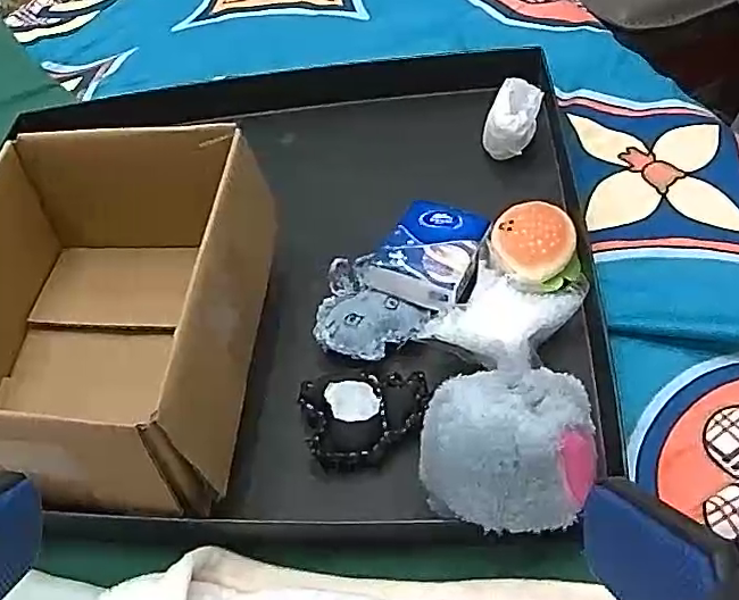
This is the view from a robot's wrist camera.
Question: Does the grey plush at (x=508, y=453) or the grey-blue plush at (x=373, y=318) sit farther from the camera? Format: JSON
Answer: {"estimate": "grey-blue plush"}

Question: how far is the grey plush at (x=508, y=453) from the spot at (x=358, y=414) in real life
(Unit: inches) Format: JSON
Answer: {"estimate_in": 4.2}

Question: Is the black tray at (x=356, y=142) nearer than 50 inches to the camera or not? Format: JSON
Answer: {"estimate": true}

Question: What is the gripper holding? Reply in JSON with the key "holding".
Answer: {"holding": null}

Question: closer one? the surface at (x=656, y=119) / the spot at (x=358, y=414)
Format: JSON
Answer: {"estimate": "spot at (x=358, y=414)"}

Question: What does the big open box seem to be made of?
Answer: It seems to be made of brown cardboard.

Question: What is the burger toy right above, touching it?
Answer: a clear and white plastic bag

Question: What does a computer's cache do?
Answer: It keeps recently or often used data close at hand so it can be reached faster.

